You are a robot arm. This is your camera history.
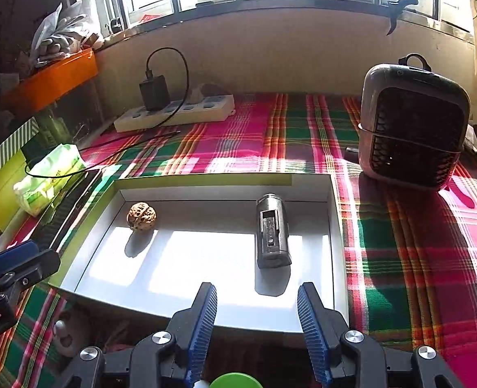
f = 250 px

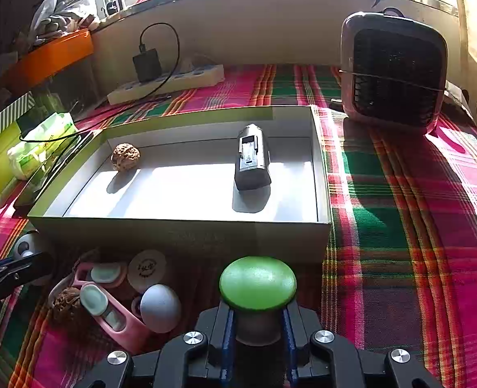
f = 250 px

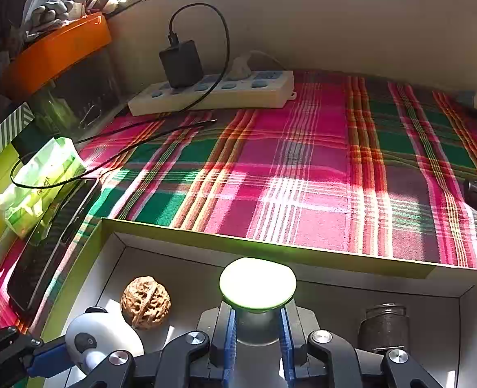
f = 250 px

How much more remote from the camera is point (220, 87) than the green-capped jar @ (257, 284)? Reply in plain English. The camera's distance to point (220, 87) is greater than its distance to the green-capped jar @ (257, 284) by 209 millimeters.
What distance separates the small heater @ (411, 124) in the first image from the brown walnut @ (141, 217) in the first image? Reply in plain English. The actual distance between the small heater @ (411, 124) in the first image and the brown walnut @ (141, 217) in the first image is close to 279 millimeters.
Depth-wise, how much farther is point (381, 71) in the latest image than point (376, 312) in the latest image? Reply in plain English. Compared with point (376, 312) in the latest image, point (381, 71) in the latest image is farther from the lens by 229 millimeters.
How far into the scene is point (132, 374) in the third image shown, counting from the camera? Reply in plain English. From the lens, point (132, 374) in the third image shown is about 58 millimeters away.
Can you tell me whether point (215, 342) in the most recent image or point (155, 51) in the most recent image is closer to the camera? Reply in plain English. Comparing point (215, 342) in the most recent image and point (155, 51) in the most recent image, the smaller distance from the camera belongs to point (215, 342) in the most recent image.
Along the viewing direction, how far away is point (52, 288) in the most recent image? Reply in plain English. Point (52, 288) in the most recent image appears at a camera distance of 172 millimeters.
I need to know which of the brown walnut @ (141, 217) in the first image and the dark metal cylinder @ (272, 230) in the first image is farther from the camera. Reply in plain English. Between the brown walnut @ (141, 217) in the first image and the dark metal cylinder @ (272, 230) in the first image, the object deeper in the scene is the brown walnut.
